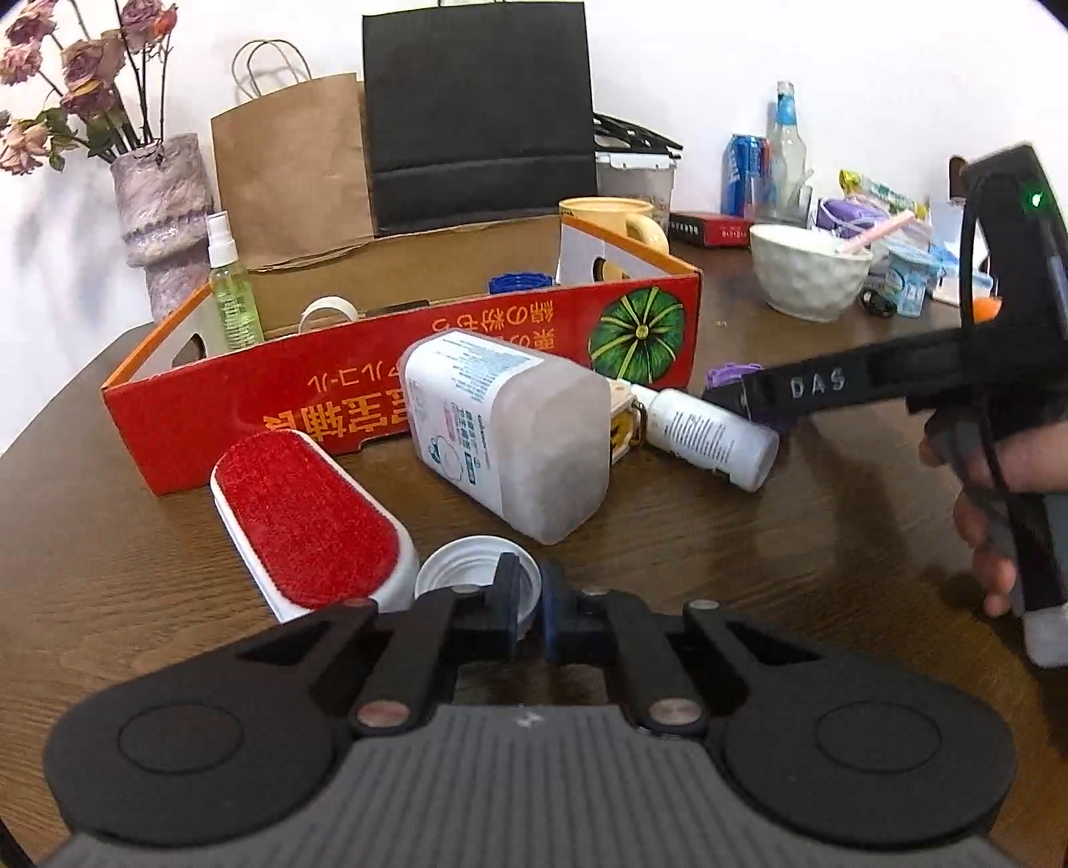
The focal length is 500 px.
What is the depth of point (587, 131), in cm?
48.6
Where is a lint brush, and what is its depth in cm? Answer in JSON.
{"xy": [308, 518], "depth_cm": 16.9}
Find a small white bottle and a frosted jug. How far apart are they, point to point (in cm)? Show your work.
Small white bottle: at (708, 431), depth ≈ 21.1 cm
Frosted jug: at (514, 428), depth ≈ 16.8 cm
Offset in the image plane ≈ 8.4 cm
Depth offset = 21.1 − 16.8 = 4.3 cm
Total distance = √(offset in the image plane² + depth offset²) = √(8.4² + 4.3²) = 9.4 cm
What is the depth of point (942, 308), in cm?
45.3
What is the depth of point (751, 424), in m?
0.203
